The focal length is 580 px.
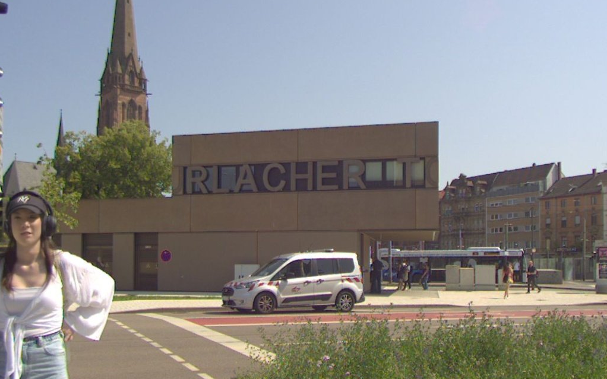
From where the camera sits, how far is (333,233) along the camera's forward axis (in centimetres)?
2709

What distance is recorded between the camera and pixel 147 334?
10.5 meters

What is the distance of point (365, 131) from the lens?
27.4 m

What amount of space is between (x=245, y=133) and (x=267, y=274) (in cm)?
1321

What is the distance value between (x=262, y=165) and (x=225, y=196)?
229 centimetres

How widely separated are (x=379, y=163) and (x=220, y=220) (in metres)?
8.02

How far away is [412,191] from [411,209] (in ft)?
2.46

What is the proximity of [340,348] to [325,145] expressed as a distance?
22.0 metres

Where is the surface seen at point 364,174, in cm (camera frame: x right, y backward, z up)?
(280, -2750, 66)

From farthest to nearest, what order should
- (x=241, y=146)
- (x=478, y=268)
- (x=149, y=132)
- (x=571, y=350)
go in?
(x=149, y=132)
(x=478, y=268)
(x=241, y=146)
(x=571, y=350)

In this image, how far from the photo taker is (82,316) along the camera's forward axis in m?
2.80

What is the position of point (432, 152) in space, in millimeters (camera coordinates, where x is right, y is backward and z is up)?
(5752, -26670, 1582)

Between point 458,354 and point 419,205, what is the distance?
20632 mm

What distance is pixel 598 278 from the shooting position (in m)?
31.7

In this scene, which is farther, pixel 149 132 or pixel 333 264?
pixel 149 132

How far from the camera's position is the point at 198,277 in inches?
1112

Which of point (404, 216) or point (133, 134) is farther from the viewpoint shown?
point (133, 134)

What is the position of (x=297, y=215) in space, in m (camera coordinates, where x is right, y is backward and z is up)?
(-0.30, -27.55, -1.19)

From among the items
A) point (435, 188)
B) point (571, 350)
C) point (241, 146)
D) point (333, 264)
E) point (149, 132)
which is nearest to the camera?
point (571, 350)

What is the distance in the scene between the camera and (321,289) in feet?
57.4

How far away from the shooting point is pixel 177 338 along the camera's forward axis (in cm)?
996

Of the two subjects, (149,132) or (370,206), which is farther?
(149,132)

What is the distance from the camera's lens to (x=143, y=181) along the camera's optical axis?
3067 inches
